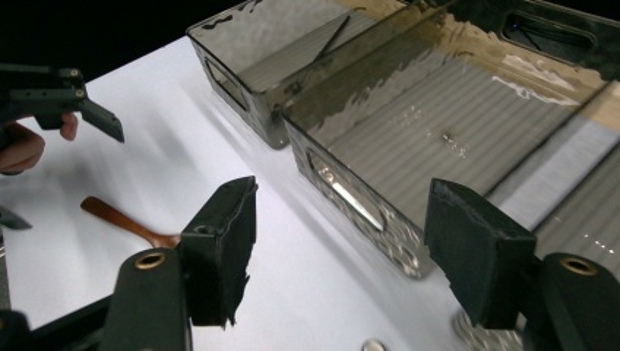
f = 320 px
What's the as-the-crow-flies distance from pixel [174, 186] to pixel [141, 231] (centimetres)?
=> ~5.7 cm
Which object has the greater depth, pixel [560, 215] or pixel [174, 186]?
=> Pixel [174, 186] is further away.
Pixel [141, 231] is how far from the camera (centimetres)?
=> Maybe 28.3 cm.
